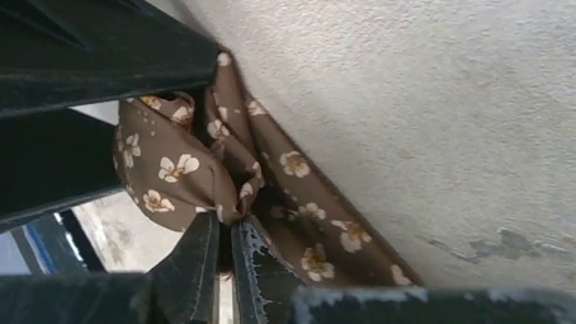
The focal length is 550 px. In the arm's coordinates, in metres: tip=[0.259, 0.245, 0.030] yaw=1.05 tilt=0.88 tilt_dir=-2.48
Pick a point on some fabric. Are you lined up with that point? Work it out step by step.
Fabric: at (208, 158)
Going straight down, the gripper lands at: (267, 194)
Gap right in the image ≈ -0.007 m
Gap up in the image ≈ 0.014 m
Image right, in the arm's axes = (cos(yaw), sin(yaw)) = (cos(1.05), sin(1.05)) = (0.498, 0.867)
Image up, in the arm's axes = (-sin(yaw), cos(yaw)) = (-0.867, 0.498)
Move = gap right × image right + gap up × image up = -0.007 × (0.498, 0.867) + 0.014 × (-0.867, 0.498) = (-0.016, 0.001) m
Goal = tip + move = (0.259, 0.245) + (-0.016, 0.001) = (0.243, 0.246) m
Distance to move = √((-0.016)² + 0.001²) = 0.016 m
Lined up (within 0.02 m)? 0.016 < 0.02, so yes
